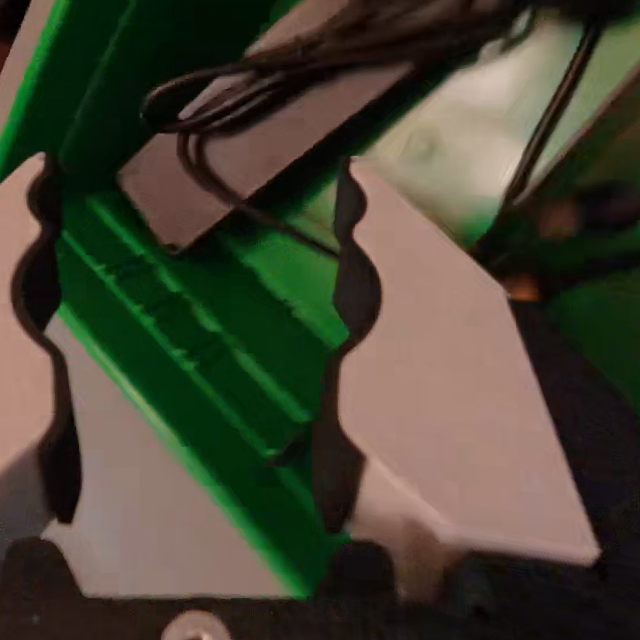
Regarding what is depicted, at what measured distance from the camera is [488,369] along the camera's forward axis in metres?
0.088

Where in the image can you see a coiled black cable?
(343, 36)

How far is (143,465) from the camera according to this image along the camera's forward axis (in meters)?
0.354

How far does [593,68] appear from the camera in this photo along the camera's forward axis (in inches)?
8.65

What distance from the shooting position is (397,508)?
73 millimetres

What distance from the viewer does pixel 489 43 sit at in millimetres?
228

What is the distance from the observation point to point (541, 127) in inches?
8.84

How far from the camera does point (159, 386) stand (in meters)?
0.211
